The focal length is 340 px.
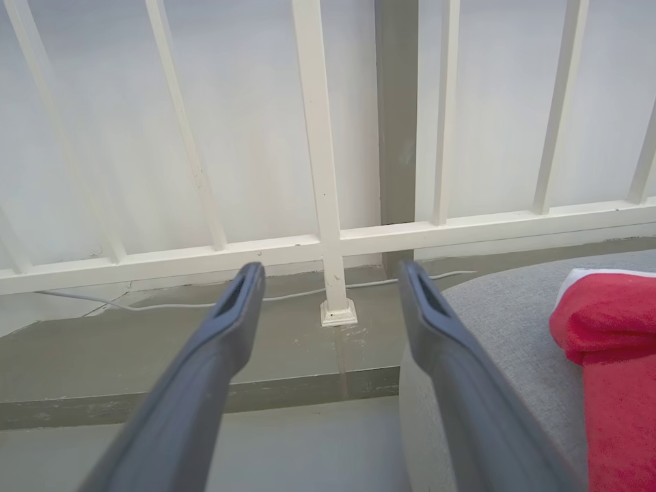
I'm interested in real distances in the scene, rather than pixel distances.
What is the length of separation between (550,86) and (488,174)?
9.00 inches

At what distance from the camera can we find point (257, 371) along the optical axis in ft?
1.951

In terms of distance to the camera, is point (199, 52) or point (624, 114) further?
point (624, 114)

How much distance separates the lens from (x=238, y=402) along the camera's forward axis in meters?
0.591

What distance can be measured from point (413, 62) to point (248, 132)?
383 millimetres

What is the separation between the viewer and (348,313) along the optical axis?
0.688m

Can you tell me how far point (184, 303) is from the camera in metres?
0.812

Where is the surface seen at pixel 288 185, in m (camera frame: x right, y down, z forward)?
(-0.101, -0.150, 0.828)

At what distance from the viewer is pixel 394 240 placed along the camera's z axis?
0.621 metres

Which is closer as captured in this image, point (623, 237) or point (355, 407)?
point (355, 407)

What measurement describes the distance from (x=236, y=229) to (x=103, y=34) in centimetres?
50.3

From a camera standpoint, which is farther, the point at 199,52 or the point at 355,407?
the point at 199,52

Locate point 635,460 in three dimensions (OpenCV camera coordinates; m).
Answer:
(0.135, 0.094, 0.142)

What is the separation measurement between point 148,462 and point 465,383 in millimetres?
60

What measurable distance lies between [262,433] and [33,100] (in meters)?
0.837

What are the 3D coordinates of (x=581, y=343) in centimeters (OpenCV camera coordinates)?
(15.0, 5.8, 19.8)

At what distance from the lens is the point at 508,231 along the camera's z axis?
0.621 m

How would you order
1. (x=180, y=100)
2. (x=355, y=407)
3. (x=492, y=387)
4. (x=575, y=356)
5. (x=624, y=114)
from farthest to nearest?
1. (x=624, y=114)
2. (x=355, y=407)
3. (x=180, y=100)
4. (x=575, y=356)
5. (x=492, y=387)

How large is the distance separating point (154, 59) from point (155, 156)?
0.209 m

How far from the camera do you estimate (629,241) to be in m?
0.833

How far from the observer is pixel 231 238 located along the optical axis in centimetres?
88.1

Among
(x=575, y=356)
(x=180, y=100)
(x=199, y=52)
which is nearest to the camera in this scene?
(x=575, y=356)

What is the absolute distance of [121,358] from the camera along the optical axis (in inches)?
25.68
